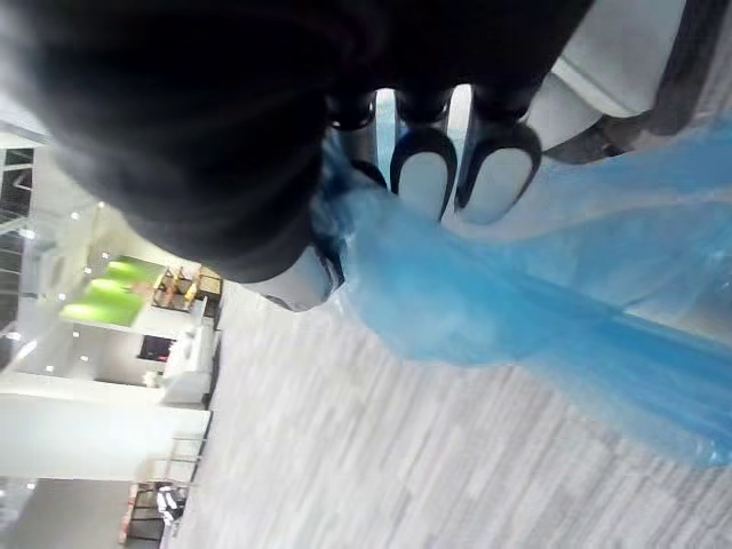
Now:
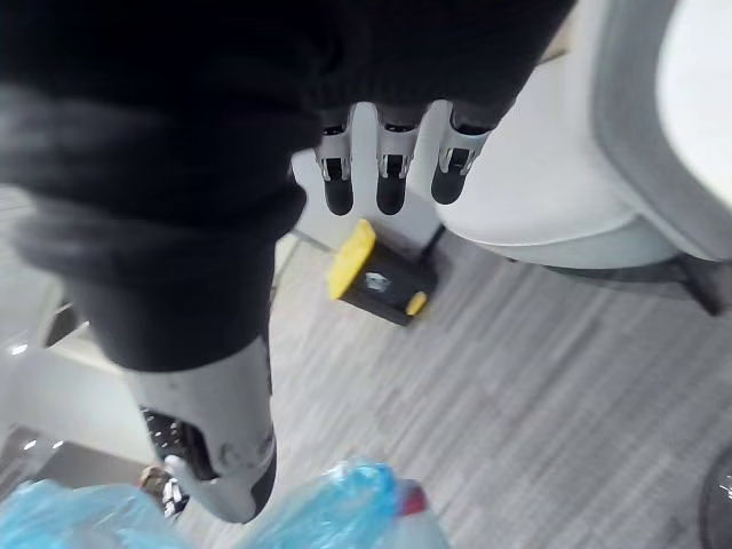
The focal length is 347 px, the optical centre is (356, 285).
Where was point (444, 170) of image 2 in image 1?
on the gripper
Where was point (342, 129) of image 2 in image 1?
on the gripper
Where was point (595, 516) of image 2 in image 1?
[518, 384]
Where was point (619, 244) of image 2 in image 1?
hidden
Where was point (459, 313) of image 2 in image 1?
hidden
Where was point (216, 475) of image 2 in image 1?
on the gripper
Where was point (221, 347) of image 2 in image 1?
on the gripper
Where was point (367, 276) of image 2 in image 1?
hidden
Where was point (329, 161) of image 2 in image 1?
on the gripper
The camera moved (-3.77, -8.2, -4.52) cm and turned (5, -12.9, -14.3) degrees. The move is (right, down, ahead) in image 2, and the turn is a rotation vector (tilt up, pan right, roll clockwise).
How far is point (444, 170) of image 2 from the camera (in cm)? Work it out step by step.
Match in image 1: it moves with the camera, so can't triangulate
Depth by eye ≈ 12.5 cm
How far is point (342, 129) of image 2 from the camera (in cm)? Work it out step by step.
Match in image 1: it moves with the camera, so can't triangulate
Depth by eye ≈ 11.7 cm
